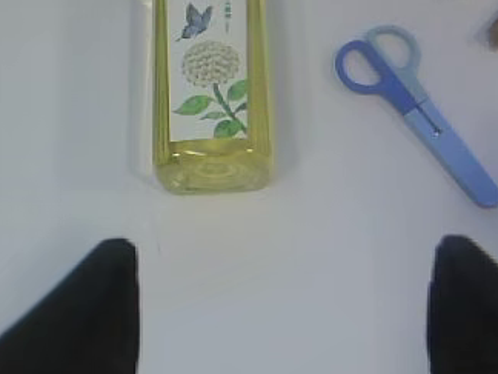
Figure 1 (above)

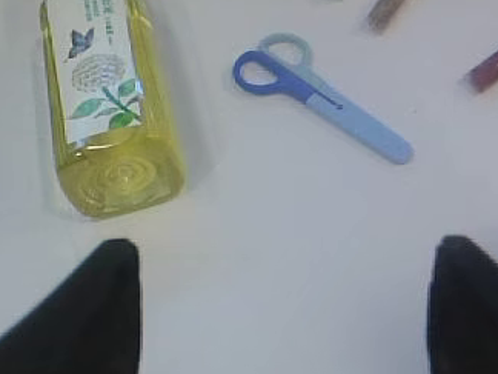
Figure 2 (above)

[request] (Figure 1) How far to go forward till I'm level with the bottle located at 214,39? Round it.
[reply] Approximately 26 cm.
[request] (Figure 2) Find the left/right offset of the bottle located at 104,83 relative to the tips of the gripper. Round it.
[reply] Left: 9 cm.
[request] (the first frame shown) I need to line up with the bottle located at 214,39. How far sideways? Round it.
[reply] Left: 3 cm.
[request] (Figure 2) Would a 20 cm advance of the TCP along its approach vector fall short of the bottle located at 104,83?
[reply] Yep.
